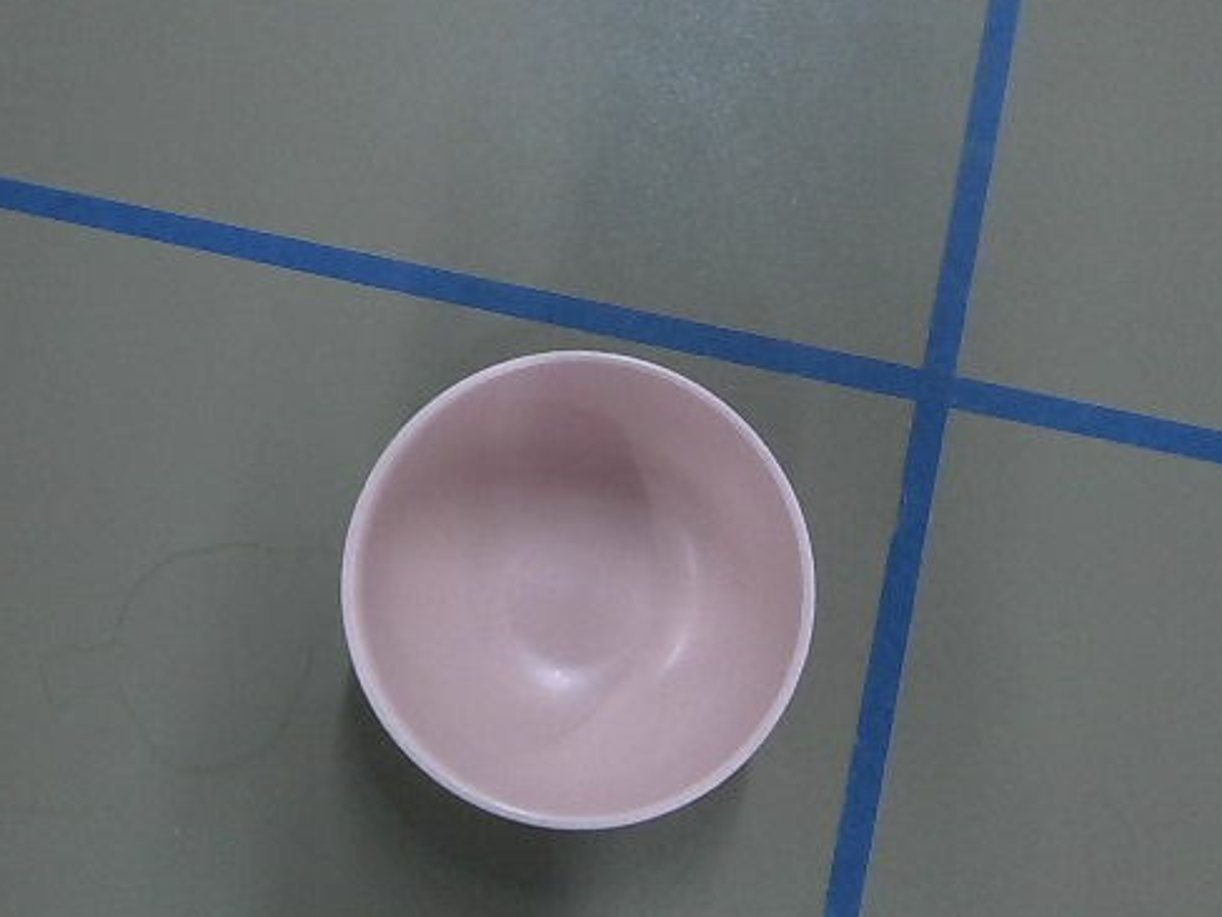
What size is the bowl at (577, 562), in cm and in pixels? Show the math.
True size ≈ 12.1 cm
Opposite edges: (578, 352), (578, 828)
Apparent size = 828 - 352 = 476 px
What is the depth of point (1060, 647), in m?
0.345
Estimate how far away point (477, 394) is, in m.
0.312
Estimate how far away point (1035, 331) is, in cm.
35.9
